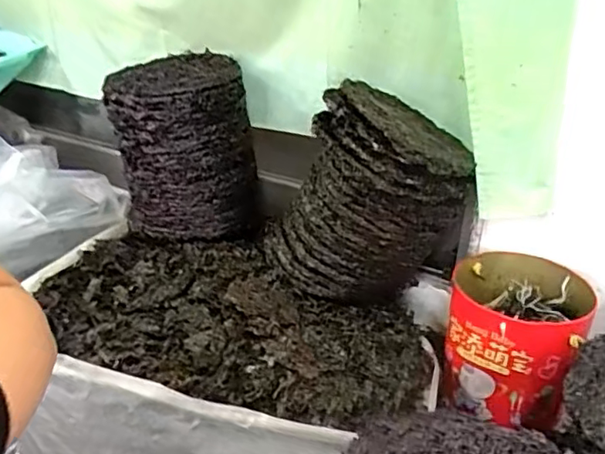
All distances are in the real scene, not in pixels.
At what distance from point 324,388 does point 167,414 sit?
0.581ft

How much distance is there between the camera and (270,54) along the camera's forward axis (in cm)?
88.9

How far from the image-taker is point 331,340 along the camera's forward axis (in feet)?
2.34

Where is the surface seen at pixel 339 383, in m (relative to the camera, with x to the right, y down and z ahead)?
(0.044, 0.182, 0.663)

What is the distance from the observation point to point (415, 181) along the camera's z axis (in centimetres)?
66.6

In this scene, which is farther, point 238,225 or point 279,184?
point 279,184

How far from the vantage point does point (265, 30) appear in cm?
87.4

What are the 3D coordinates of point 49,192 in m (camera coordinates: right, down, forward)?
(-0.413, -0.056, 0.926)

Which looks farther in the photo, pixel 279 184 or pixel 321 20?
pixel 279 184

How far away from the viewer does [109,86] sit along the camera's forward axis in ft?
2.65

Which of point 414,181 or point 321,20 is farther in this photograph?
point 321,20

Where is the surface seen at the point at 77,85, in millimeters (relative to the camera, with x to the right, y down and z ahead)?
(-433, -273, 1095)

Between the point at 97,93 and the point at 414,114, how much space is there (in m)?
0.61

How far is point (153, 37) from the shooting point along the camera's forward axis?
0.94 m

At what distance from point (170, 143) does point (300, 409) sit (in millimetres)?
403

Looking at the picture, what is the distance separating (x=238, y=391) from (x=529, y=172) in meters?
0.45

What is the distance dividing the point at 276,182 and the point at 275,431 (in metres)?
0.54

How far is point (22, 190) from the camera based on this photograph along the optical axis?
0.90m

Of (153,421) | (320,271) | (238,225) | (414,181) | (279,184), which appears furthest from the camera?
(279,184)

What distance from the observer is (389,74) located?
815mm

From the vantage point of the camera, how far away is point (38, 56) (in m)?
1.14

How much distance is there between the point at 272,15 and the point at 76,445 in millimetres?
636

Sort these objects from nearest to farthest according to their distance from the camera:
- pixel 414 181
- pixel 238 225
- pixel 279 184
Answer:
pixel 414 181, pixel 238 225, pixel 279 184
